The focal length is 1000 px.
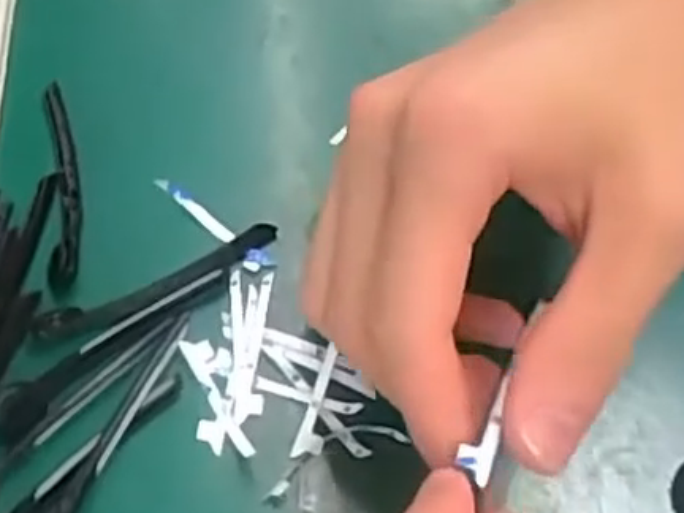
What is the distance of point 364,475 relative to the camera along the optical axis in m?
0.26

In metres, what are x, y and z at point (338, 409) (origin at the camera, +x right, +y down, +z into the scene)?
(-0.002, 0.039, 0.271)

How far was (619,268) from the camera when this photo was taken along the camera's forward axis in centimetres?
22.2

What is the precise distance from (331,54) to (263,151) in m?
0.05

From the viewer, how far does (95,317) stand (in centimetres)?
27.5

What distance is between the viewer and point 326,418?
0.27 meters

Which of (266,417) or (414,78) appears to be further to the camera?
(266,417)

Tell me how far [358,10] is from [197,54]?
0.06 meters

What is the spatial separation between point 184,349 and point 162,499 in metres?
0.04

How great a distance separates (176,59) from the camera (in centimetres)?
32.7

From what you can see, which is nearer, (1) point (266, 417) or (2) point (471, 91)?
(2) point (471, 91)

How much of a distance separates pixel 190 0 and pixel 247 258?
0.10 meters

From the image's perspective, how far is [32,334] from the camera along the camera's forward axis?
10.67 inches

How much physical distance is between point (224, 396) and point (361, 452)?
1.53 inches

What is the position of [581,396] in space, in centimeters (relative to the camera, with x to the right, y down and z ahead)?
(4.9, 2.8, 21.9)

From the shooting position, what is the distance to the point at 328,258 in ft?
0.79

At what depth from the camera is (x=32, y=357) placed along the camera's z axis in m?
0.27

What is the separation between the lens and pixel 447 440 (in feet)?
0.74

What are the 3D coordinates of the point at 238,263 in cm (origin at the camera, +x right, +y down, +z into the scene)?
(-3.1, 0.1, 28.9)

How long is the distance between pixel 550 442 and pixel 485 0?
0.19m
